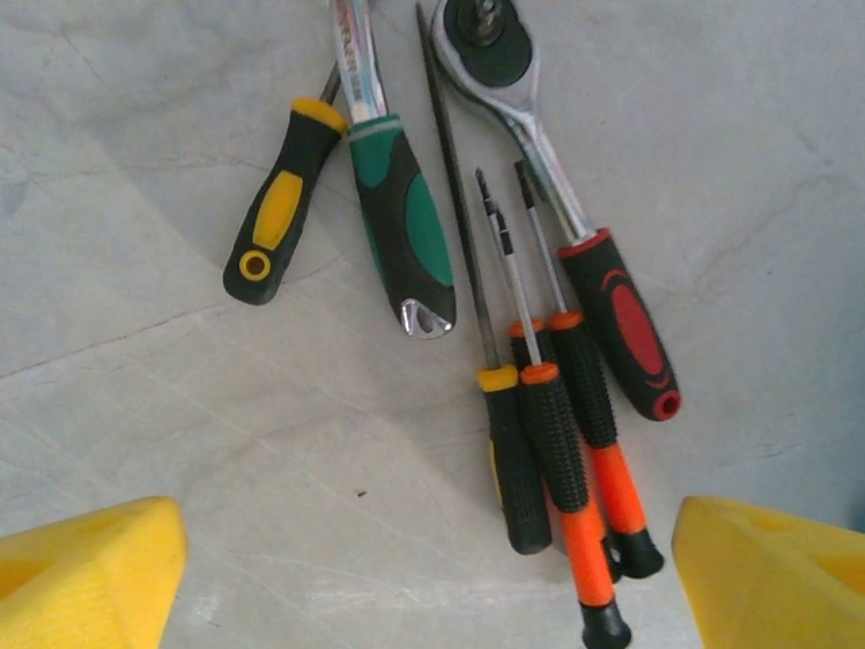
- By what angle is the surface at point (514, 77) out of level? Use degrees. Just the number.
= 8
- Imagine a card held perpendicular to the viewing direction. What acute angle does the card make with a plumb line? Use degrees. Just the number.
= 79
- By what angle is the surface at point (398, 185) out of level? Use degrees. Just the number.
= 3
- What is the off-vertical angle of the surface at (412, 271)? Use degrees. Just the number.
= 71
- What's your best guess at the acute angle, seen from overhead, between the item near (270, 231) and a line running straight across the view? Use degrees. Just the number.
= 67
